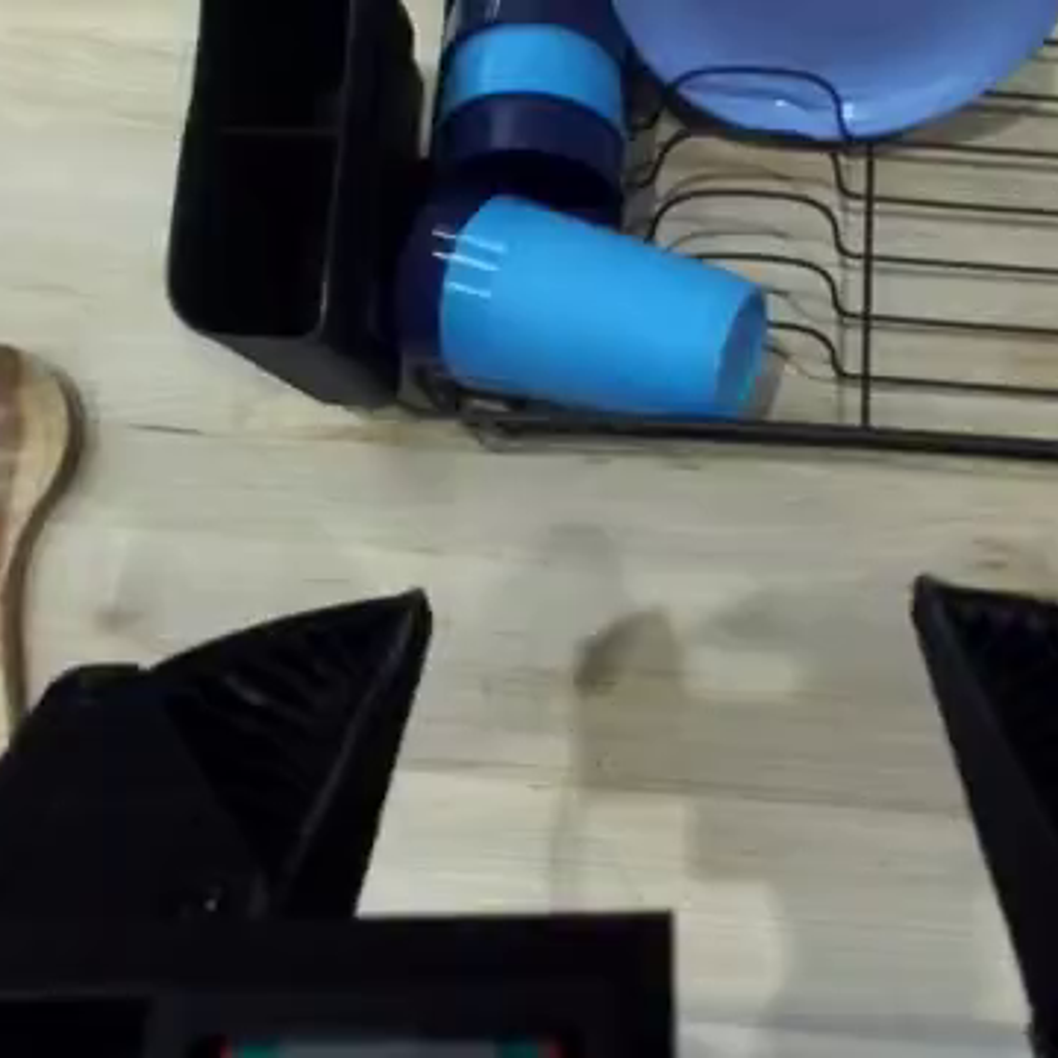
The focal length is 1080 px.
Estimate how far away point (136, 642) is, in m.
0.45
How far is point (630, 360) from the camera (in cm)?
36.6
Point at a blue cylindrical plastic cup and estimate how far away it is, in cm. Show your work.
Location: (562, 312)
Endpoints: (405, 263), (756, 380)
Apparent size = sqrt((756 - 405)^2 + (380 - 263)^2) = 370 px
Actual size: about 13.1 cm
Depth = focal length * actual size / apparent size = 1080 * 13.1 / 370 = 38.2 cm
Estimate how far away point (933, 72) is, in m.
0.44
